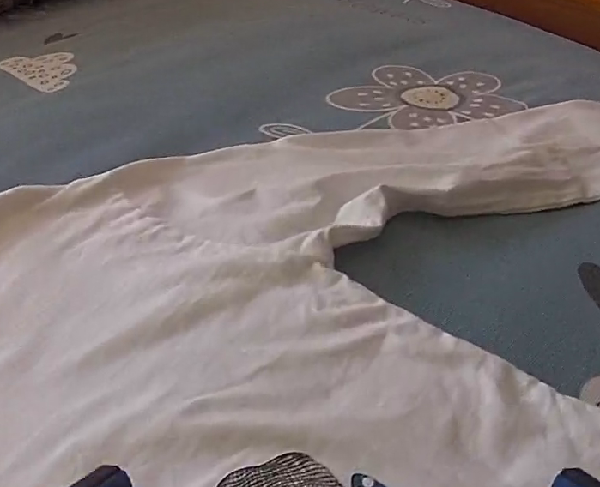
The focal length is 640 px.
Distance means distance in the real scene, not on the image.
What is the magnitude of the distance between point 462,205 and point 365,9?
1.495ft

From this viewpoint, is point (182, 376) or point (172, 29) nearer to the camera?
point (182, 376)

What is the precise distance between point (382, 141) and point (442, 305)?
0.17m

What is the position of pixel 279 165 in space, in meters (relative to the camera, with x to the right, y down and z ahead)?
(-0.013, -0.049, 0.403)

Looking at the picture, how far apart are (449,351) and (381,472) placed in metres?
0.07

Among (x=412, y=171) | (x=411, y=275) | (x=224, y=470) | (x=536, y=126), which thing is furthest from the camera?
(x=536, y=126)

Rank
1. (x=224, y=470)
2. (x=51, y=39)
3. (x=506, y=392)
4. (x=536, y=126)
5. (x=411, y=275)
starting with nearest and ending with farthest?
1. (x=224, y=470)
2. (x=506, y=392)
3. (x=411, y=275)
4. (x=536, y=126)
5. (x=51, y=39)

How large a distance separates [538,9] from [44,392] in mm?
717

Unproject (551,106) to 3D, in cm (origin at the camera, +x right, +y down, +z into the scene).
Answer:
(20.4, -11.7, 49.2)

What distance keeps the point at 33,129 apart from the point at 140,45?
7.83 inches

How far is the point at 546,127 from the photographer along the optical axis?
0.47 meters

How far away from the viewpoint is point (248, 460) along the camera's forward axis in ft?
0.76

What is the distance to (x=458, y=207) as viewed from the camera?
367 millimetres

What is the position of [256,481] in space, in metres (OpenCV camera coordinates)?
(-0.017, 0.087, 0.224)

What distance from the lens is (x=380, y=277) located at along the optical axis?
322 mm

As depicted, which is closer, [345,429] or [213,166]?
[345,429]

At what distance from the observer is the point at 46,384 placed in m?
0.26

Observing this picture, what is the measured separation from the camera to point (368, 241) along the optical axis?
0.34 meters

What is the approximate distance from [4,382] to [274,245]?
14.9cm

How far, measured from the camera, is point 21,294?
309mm

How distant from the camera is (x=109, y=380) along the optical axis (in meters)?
0.26

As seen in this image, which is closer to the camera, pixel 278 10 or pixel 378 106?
pixel 378 106

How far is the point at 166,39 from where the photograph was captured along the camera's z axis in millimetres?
637
